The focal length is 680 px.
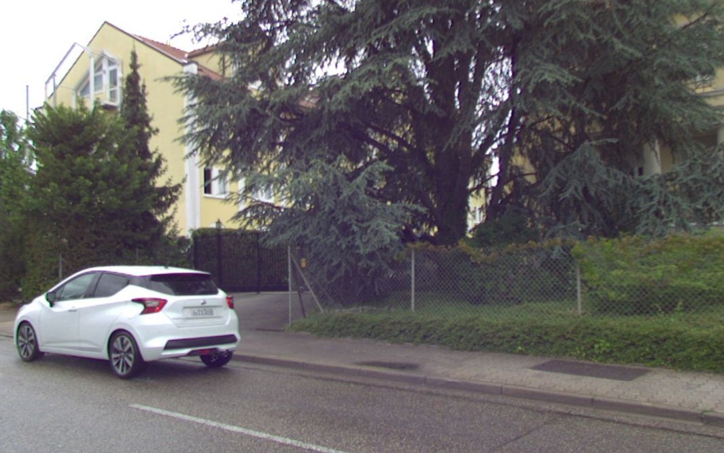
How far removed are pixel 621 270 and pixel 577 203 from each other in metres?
2.41

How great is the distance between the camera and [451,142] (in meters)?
13.5

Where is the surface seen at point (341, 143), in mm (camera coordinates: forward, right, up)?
(13239, -420, 1565)

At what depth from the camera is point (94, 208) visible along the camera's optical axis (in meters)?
18.4

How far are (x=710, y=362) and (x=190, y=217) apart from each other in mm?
27809

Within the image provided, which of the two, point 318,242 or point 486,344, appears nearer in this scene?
point 486,344

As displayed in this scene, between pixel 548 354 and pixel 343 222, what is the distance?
176 inches

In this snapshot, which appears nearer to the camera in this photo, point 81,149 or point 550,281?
point 550,281

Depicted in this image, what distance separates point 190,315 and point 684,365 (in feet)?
20.0

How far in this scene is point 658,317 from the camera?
10082 mm

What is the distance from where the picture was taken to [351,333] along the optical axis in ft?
39.0

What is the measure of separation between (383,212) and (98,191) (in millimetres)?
10126

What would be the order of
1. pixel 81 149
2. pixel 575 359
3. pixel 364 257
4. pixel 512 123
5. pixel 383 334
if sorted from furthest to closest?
pixel 81 149, pixel 512 123, pixel 364 257, pixel 383 334, pixel 575 359

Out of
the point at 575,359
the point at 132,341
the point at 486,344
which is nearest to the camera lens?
the point at 132,341

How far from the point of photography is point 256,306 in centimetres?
825

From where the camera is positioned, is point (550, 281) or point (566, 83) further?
point (550, 281)

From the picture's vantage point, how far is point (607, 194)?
13.2 metres

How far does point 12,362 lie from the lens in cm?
1000

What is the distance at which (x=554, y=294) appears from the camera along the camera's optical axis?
45.2ft

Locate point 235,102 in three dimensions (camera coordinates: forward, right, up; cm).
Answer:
(1491, -283, 268)

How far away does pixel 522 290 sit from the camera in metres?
12.9

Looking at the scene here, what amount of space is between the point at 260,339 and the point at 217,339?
0.69 m

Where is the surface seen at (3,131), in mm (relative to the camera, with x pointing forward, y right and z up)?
(44519, -24654, 6352)
